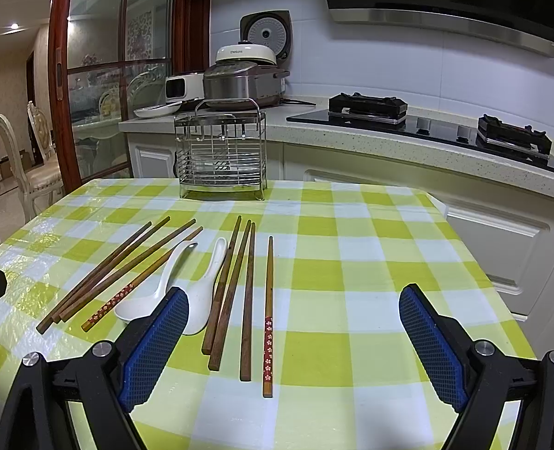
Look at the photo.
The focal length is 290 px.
Can you tell me whether the spot at (198,394) or the spot at (418,102) is closer to the camera? the spot at (198,394)
Is the spot at (162,182) nearer the camera than the spot at (292,341) is? (yes/no) no
Find the difference in distance from the camera, the spot at (144,1) versus the spot at (482,361). Round it. about 0.93 m
What depth does the camera see the spot at (489,195) at? Round it. about 0.47 m
Find the real distance, not the image one, between the spot at (418,102) and the spot at (489,195). Round it. about 0.64 m
Estimate, in the real 3D scene, the distance from the spot at (144,1) to the spot at (292,341). Round it. about 1.58 m
What's the straight distance from the spot at (162,182) over to the spot at (482,361)? Round it. about 0.64 m
